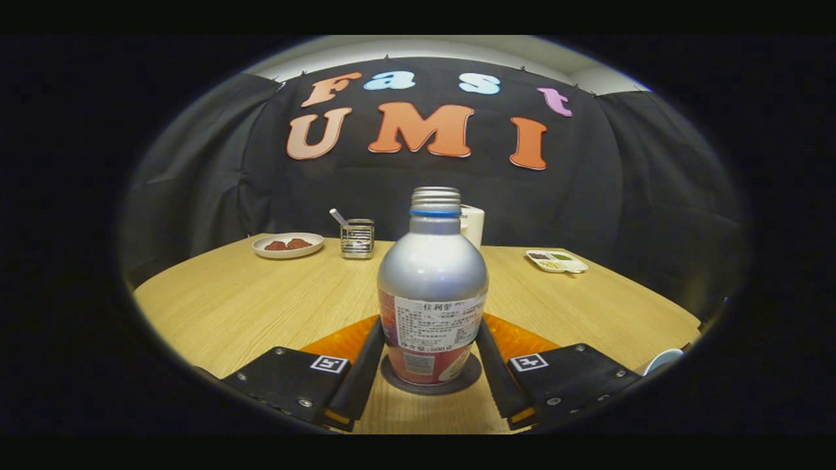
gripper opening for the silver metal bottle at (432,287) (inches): 2.3
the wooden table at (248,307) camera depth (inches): 8.8
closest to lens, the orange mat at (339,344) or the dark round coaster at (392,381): orange mat
